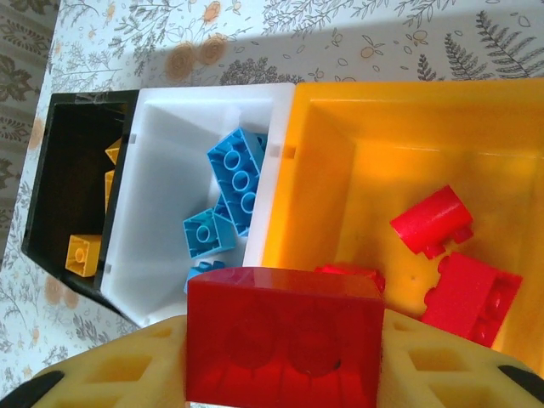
Give me the range from the camera to the red brick near <282, 336>.
Answer: 7.3 cm
Not the pixel distance, the real one: how far is the red brick near <282, 336> from the white bin near <162, 188>?
Answer: 19.2 cm
Please tell me the depth of the white bin near <162, 188> as seen from the camera.
Answer: 24.2 cm
Estimate the distance between the camera and the orange-yellow bin near <340, 170>.
Answer: 20.2 cm
From the camera, how far is the spot at pixel <197, 188>?
Answer: 27.0 cm
Could you estimate how far the spot at pixel <125, 260> is from the camera?
Answer: 22.5 cm
